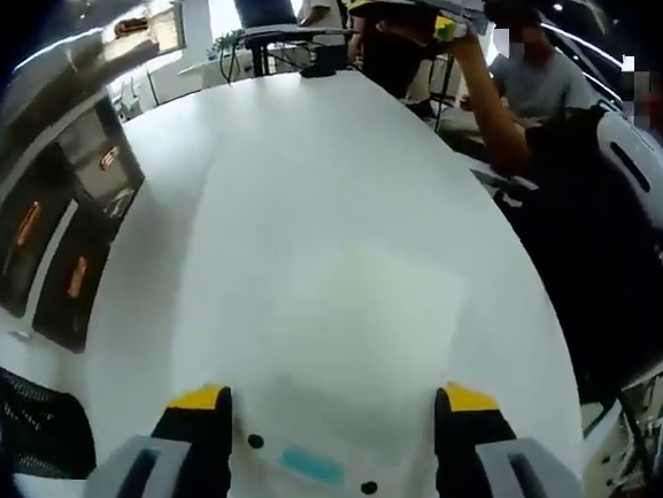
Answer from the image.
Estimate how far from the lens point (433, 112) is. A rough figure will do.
I'd say 80 cm.

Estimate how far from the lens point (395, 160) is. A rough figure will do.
I'd say 24 cm.

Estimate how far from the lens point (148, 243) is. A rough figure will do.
I'd say 17 cm.

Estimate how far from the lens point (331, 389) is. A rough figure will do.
I'd say 11 cm.

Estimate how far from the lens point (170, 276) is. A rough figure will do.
I'd say 15 cm.

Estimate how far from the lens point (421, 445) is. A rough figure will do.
I'd say 9 cm.

